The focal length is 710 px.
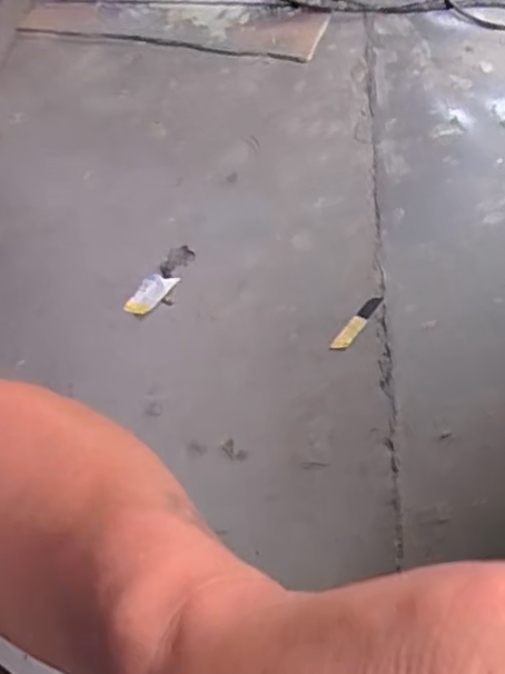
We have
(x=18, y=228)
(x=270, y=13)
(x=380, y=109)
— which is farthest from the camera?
(x=270, y=13)

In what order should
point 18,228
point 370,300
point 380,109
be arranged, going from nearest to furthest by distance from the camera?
point 370,300 → point 18,228 → point 380,109

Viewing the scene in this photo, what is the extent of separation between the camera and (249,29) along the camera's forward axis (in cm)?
113.0

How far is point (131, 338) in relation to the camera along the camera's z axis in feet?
2.753

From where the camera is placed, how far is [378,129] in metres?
1.011

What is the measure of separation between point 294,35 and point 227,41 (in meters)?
0.106

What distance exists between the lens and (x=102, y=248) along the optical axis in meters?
0.910

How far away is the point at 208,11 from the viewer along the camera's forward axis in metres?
1.152

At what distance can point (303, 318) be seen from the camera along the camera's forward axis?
812 mm

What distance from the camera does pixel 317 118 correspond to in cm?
101.9

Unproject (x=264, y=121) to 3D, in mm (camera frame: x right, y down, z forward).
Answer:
(17, -299, 993)

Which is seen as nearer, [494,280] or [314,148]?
[494,280]

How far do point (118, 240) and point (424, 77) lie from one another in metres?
0.545

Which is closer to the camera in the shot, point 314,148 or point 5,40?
point 314,148

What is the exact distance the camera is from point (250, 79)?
42.74 inches

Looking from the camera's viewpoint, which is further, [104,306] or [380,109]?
[380,109]

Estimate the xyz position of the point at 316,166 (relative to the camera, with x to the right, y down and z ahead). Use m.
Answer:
(0.087, -0.231, 0.964)

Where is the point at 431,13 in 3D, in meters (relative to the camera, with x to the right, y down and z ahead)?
(0.299, -0.539, 1.185)

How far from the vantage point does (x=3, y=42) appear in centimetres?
120.7

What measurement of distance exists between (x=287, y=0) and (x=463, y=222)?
0.539 m

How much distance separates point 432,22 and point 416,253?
0.524m

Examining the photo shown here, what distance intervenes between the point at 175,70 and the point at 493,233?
56.4cm

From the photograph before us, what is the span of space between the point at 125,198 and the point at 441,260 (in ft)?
1.344
